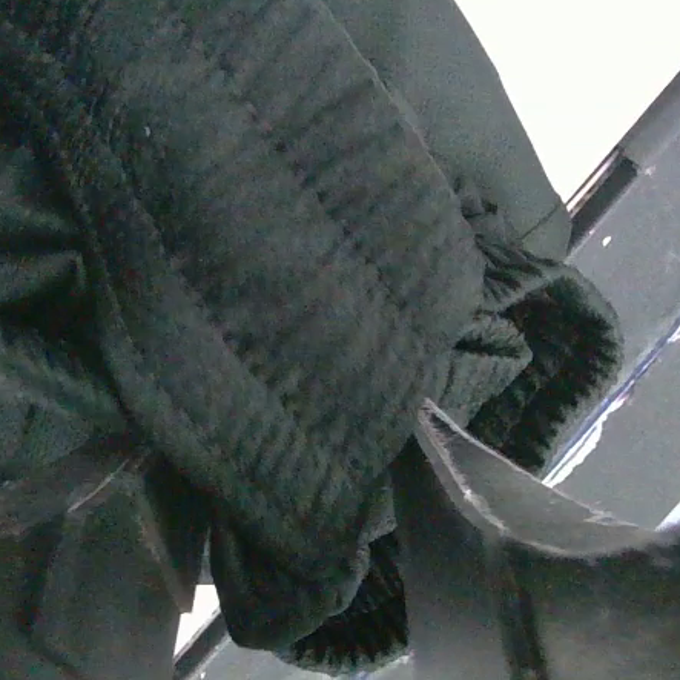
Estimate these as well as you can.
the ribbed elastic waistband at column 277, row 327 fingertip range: 3.7 centimetres
